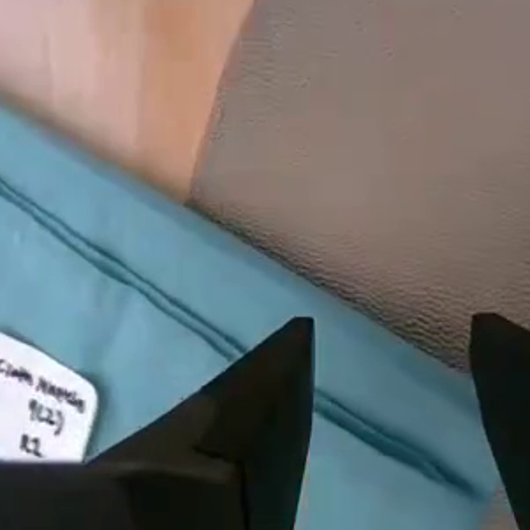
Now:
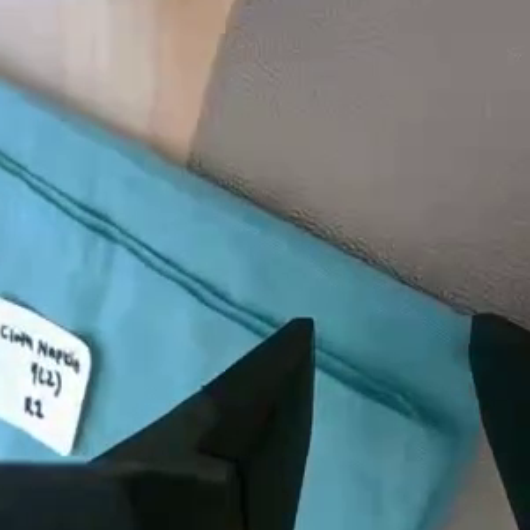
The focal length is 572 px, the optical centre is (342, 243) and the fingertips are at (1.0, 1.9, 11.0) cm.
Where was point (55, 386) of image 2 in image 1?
[56, 425]
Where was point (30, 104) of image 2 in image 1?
[32, 133]
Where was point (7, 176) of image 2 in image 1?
[10, 207]
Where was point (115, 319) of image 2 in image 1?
[123, 360]
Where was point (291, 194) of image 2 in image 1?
[292, 234]
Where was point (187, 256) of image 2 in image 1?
[200, 302]
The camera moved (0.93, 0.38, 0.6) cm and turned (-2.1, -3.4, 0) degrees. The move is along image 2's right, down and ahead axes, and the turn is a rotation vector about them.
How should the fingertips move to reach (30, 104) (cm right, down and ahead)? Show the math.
Same point in image 1: (32, 133)
Lens distortion: small
With the camera's turn undone = (32, 133) rotated by (2.1, 3.4, 0) degrees = (72, 115)
Shift in x = 72 - 30 = 42 px
Pixels from centre = 72 - 342 = -270 px
Depth = (focal length × move right - pixels from centre × move ahead) / shift = (572 × 0.93 - (-270) × 0.6) / 42 = (531.96 - (-162)) / 42 = 693.96 / 42 = 16.5 cm
Right of the camera = (x - centre x) × depth / focal length = (30 - 342) × 16.5 / 572 = -9.0 cm
Down from the camera = (y - centre y) × depth / focal length = (104 - 243) × 16.5 / 572 = -4.0 cm
Offset = (right, down, depth) - fingertips = (-9.0, -4.0, 16.5) - (1.0, 1.9, 11.0) = (-10.0, -5.9, 5.5) cm
Between the fingers? no
